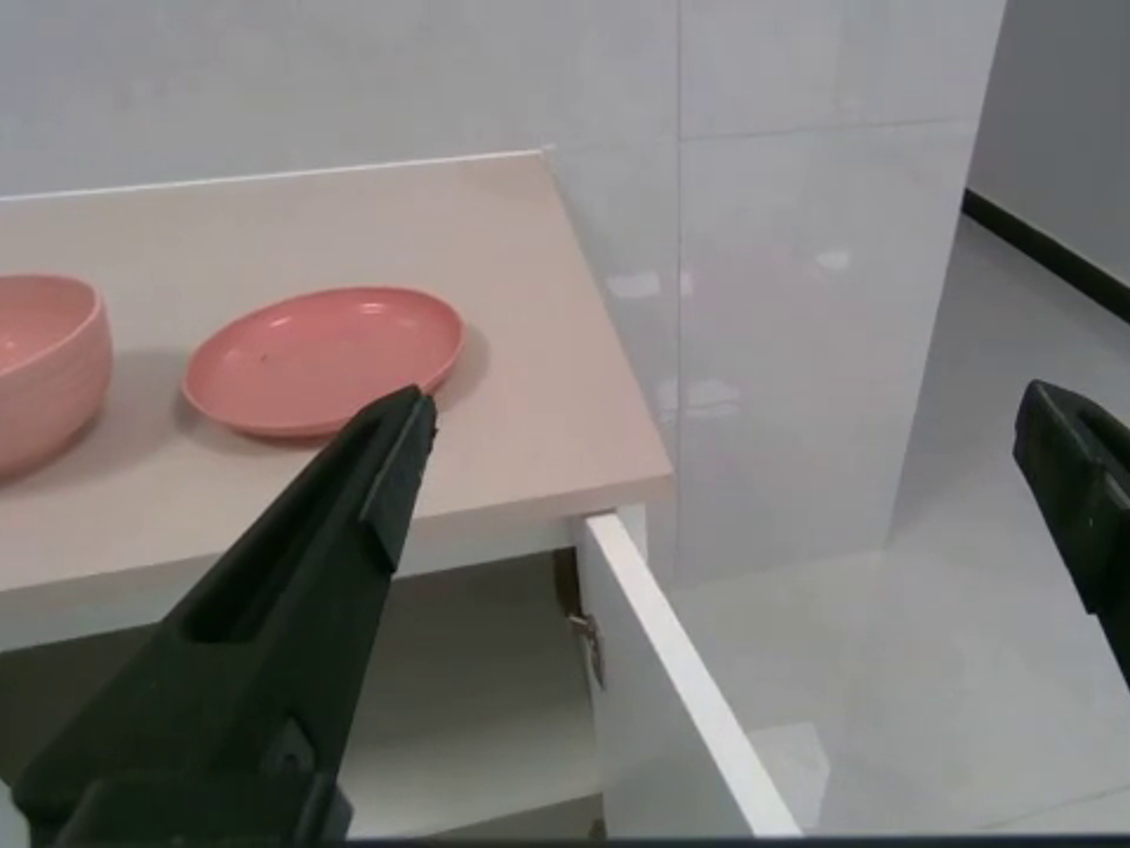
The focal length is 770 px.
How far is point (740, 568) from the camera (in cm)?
145.8
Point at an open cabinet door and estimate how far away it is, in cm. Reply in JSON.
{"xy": [667, 684], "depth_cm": 35.6}
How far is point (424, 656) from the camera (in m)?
0.725
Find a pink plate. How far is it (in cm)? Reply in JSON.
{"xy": [318, 356], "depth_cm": 50.4}
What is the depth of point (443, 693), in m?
0.699
